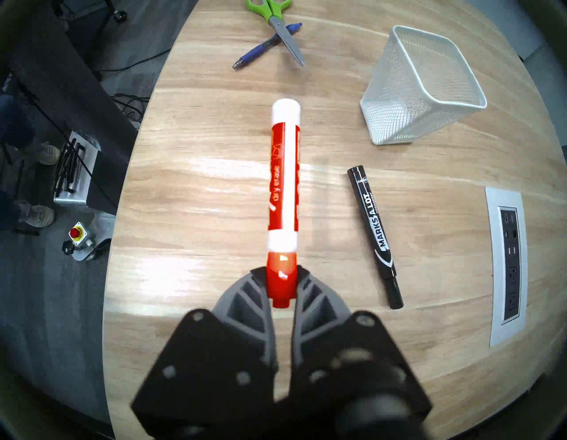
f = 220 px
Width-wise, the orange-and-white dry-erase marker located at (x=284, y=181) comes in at 15 millimetres.
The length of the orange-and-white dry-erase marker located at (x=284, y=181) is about 117 millimetres.
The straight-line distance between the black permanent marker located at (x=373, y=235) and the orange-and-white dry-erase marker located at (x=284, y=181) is 157 millimetres.
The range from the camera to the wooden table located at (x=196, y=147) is 240 millimetres.
